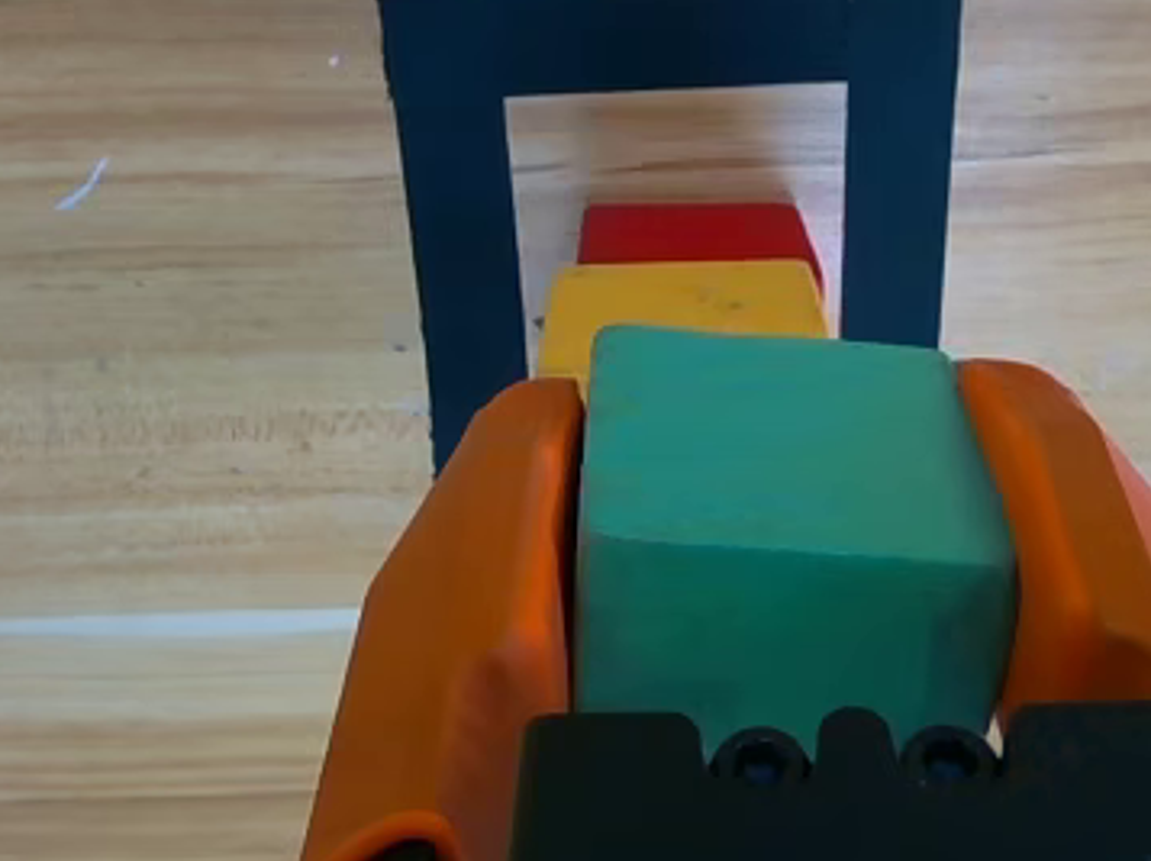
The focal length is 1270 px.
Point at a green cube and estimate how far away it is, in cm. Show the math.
Pixel: (797, 556)
Edges: (578, 538), (1010, 538)
Size in the image = 1010 - 578 = 432 px
True size: about 3.8 cm
Distance = focal length * true size / size in the image = 1270 * 3.8 / 432 = 11.2 cm
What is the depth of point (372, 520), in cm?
26.5
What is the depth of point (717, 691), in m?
0.116
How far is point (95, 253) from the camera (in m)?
0.240
